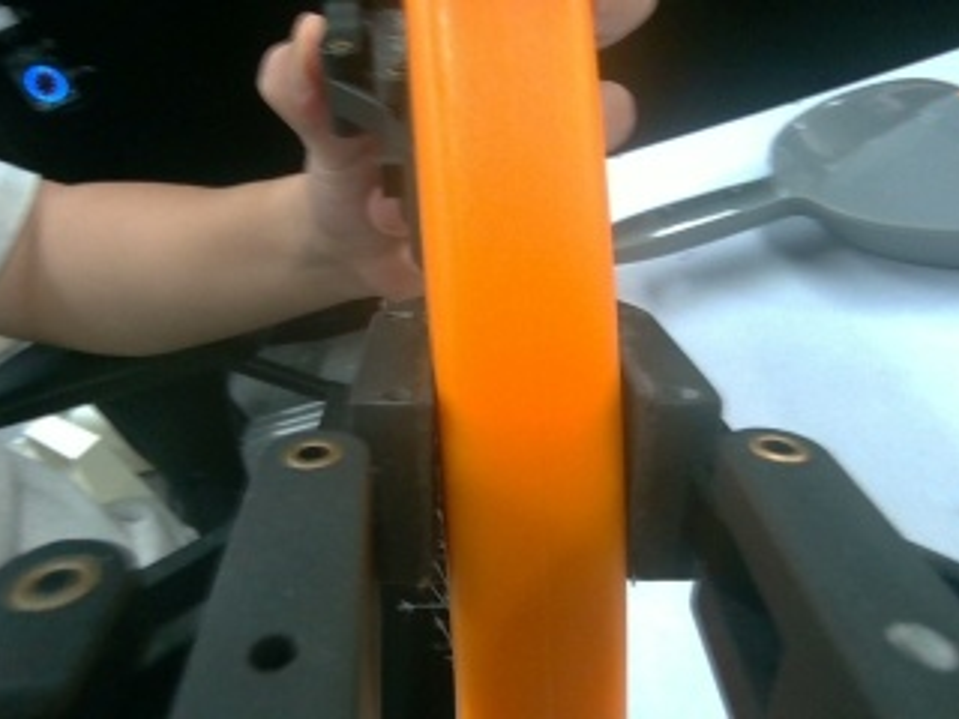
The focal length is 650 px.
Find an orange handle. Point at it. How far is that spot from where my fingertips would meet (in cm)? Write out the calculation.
Where the fingertips would meet: at (512, 397), depth ≈ 11.2 cm
Orange handle: at (501, 67), depth ≈ 7.3 cm
Forward = object depth − fingertip depth = 7.3 − 11.2 = -3.9 cm
Right of the fingertips ≈ -0.4 cm
Down from the fingertips ≈ -3.9 cm
Total distance = √(forward² + right² + down²) = √((-3.9)² + (-0.4)² + (-3.9)²) = 5.5 cm
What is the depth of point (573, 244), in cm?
7.6
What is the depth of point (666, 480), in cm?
7.7
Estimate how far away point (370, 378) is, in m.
0.077
